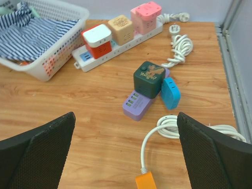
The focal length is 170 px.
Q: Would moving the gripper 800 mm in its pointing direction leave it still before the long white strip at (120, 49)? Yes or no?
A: No
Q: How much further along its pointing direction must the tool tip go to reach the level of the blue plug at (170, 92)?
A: 146 mm
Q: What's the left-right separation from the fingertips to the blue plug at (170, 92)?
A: Right: 84 mm
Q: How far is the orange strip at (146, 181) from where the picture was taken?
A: 290 mm
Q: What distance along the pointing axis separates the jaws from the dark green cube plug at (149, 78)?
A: 174 mm
